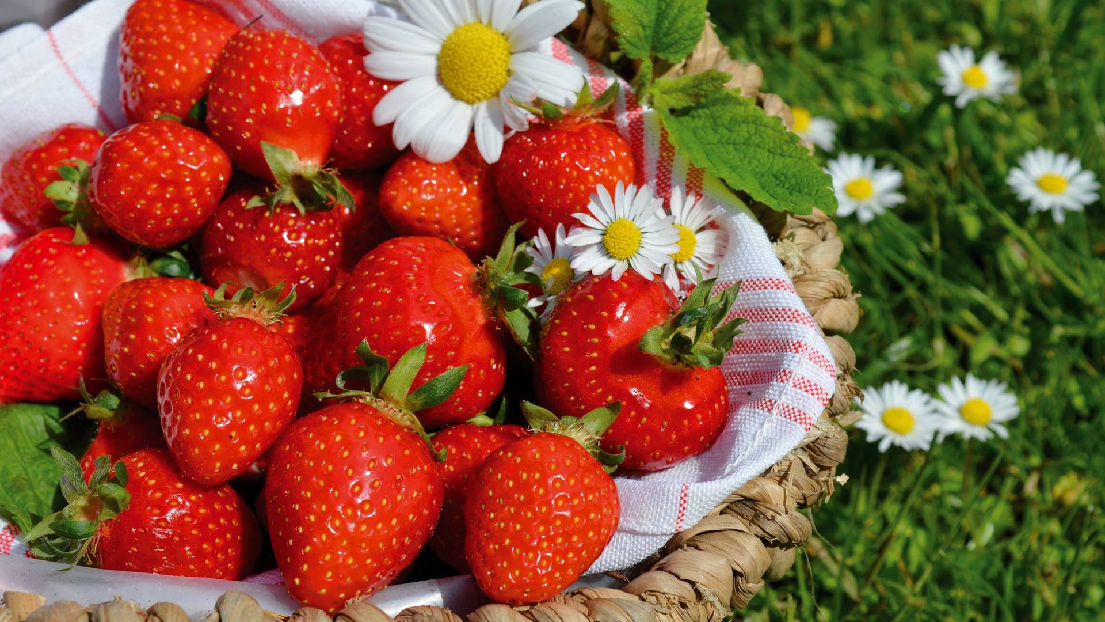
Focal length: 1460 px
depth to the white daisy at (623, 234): 0.27 meters
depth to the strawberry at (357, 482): 0.24 meters
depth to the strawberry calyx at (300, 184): 0.29 meters
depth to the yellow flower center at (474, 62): 0.29 meters
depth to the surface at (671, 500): 0.26 meters
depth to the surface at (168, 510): 0.26 meters
